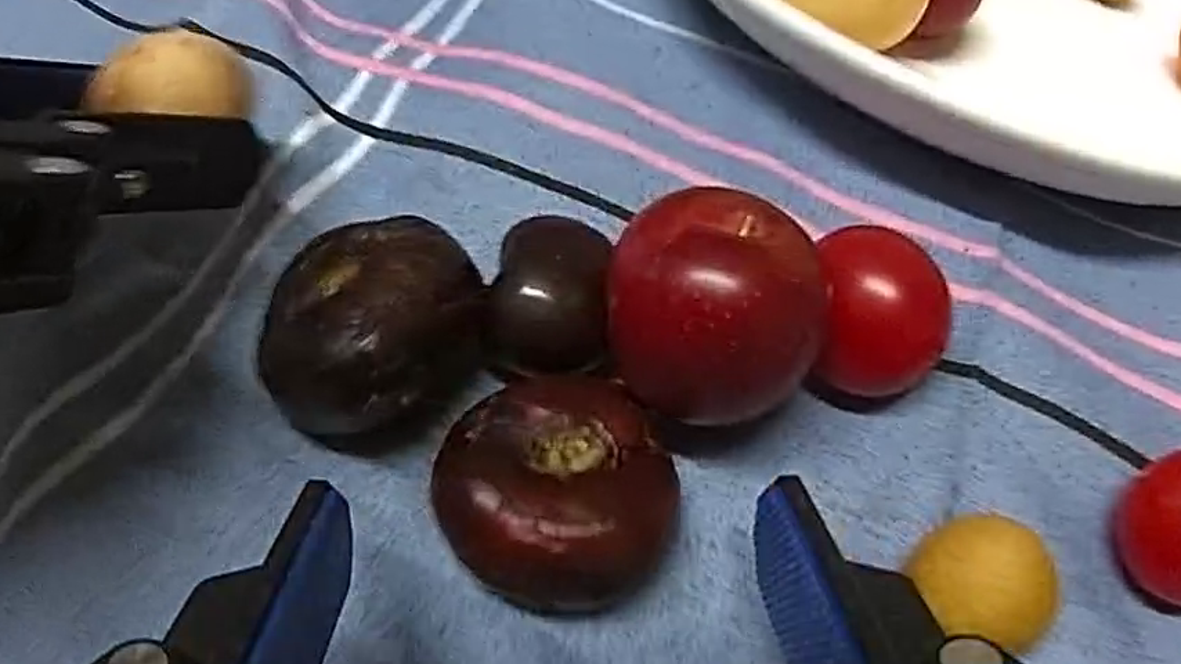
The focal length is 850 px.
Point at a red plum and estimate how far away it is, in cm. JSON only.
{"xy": [717, 306], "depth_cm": 12.7}
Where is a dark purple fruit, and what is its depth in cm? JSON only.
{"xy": [558, 513], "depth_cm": 12.5}
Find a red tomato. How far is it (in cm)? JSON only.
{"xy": [882, 309], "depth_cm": 14.3}
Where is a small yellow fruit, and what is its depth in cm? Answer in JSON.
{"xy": [982, 578], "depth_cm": 11.4}
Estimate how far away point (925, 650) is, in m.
0.079
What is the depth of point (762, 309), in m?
0.127
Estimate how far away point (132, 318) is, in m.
0.176
